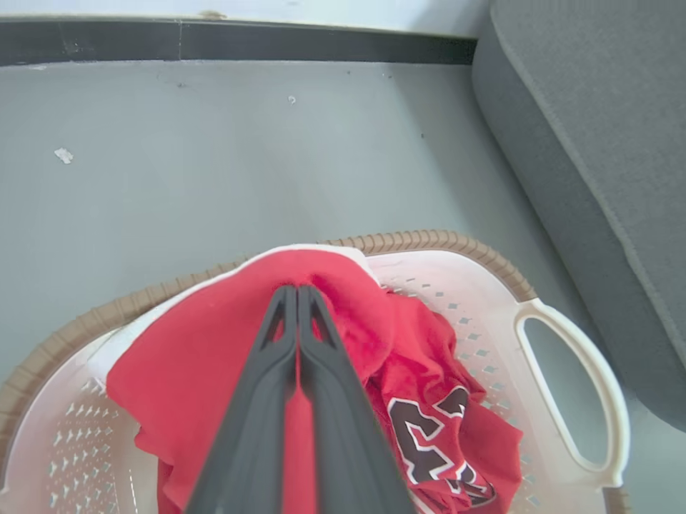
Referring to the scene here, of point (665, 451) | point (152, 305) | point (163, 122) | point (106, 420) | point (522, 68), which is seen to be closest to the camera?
point (152, 305)

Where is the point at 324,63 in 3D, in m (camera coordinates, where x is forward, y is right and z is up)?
(0.453, -0.023, 0.255)

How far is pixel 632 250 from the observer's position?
1.195ft

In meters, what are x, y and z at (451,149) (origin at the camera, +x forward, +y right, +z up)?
(0.500, 0.150, 0.149)

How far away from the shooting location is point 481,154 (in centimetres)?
52.1

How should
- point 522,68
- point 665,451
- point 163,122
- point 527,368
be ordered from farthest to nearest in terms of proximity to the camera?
1. point 665,451
2. point 522,68
3. point 163,122
4. point 527,368

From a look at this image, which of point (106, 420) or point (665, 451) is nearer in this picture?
point (106, 420)

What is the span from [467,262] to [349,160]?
8.93 inches

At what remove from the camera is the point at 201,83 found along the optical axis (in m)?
0.359

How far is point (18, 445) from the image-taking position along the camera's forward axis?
4.28 inches

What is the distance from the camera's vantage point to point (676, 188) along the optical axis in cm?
32.4

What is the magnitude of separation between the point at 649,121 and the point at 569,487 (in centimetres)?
31.2

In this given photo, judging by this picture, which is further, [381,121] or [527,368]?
[381,121]

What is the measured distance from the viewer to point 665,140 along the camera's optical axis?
322 mm

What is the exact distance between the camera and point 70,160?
0.273 m

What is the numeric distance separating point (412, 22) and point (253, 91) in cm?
24.4

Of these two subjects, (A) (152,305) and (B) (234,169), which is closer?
(A) (152,305)

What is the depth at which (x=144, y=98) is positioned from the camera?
0.323 metres

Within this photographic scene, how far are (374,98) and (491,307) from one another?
1.106 ft

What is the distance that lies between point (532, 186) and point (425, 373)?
322mm

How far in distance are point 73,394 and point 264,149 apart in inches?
11.44

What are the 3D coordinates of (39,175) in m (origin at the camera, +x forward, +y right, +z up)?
(0.258, -0.250, 0.068)

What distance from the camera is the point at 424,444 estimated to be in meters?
0.221
